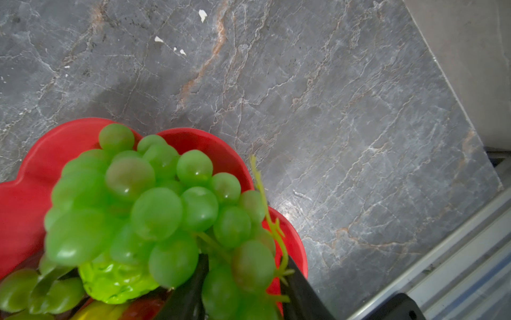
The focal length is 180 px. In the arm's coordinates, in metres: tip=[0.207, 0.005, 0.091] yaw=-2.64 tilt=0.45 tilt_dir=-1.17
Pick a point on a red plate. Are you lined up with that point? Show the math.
Red plate: pixel (82, 136)
Going straight down, the gripper lands at: (238, 212)
Error right in the picture ≈ -0.108 m
Error up in the picture ≈ 0.067 m
Picture right, in the arm's axes = (cos(yaw), sin(yaw)) = (cos(-2.64), sin(-2.64)) = (-0.877, -0.481)
Picture up, in the arm's axes = (-sin(yaw), cos(yaw)) = (0.481, -0.877)
Move = error right × picture right + error up × picture up = -0.108 × (-0.877, -0.481) + 0.067 × (0.481, -0.877) = (0.127, -0.007) m
Target = tip + move = (0.207, 0.005) + (0.127, -0.007) = (0.334, -0.002) m
Length of the move = √(0.127² + (-0.007)²) = 0.127 m
Lined up (within 0.02 m)? 0.127 ≥ 0.02, so no
